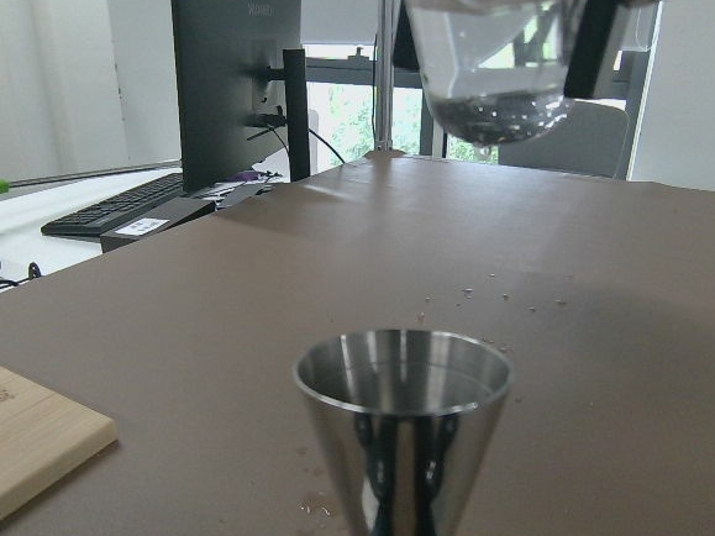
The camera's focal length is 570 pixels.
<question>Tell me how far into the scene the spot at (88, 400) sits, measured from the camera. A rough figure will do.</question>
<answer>45 centimetres.</answer>
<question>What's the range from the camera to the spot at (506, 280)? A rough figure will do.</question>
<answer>67 centimetres.</answer>
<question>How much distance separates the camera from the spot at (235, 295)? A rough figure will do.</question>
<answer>63 centimetres.</answer>
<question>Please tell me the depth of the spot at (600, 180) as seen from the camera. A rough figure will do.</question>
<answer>113 centimetres.</answer>
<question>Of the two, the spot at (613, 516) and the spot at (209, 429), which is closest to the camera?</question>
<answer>The spot at (613, 516).</answer>
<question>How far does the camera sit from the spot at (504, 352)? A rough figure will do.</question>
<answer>52 centimetres.</answer>
